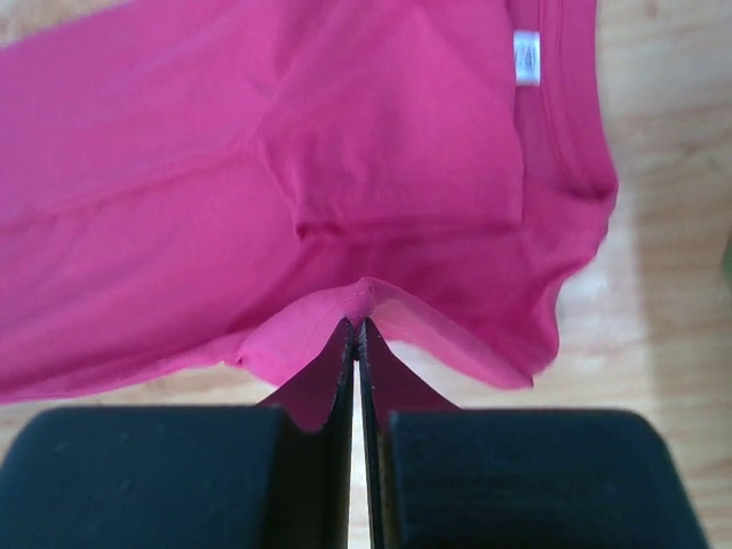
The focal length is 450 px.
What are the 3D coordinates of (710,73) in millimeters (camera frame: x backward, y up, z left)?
(-237, 108, -190)

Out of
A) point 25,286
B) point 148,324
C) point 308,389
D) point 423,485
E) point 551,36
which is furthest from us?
point 25,286

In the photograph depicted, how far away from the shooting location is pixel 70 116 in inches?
13.00

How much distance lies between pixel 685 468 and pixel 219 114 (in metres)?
0.39

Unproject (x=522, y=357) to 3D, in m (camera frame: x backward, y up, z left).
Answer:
(-0.281, -0.054, -0.103)

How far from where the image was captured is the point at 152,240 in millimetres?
328

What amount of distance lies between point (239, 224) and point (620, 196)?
24.3cm

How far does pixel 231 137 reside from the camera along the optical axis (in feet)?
0.98

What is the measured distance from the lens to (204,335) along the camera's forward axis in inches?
13.47

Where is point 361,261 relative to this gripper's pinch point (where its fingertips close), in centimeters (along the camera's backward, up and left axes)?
(-14.9, 2.8, -0.2)

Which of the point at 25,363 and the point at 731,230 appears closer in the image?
the point at 731,230

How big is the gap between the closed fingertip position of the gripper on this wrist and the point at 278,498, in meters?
0.11

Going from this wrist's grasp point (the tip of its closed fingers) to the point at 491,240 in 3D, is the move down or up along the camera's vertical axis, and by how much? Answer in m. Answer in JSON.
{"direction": "up", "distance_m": 0.040}

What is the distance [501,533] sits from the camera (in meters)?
0.03

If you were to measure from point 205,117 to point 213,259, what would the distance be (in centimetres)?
9.9

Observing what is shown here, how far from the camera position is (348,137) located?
0.28 meters

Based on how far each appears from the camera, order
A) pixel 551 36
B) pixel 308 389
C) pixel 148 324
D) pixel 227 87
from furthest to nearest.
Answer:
pixel 148 324 > pixel 227 87 > pixel 551 36 > pixel 308 389

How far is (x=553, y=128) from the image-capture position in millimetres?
258

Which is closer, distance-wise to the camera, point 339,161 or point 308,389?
point 308,389

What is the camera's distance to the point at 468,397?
30.8 centimetres

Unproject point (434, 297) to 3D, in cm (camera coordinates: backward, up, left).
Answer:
(-28.7, -1.6, -4.7)

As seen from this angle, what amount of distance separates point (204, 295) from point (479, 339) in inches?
7.95

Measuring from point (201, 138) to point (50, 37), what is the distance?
0.14 m

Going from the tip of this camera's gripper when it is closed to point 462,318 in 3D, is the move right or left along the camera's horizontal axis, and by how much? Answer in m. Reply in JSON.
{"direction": "right", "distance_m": 0.067}

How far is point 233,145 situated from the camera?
11.82 inches

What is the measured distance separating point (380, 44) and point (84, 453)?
0.908 feet
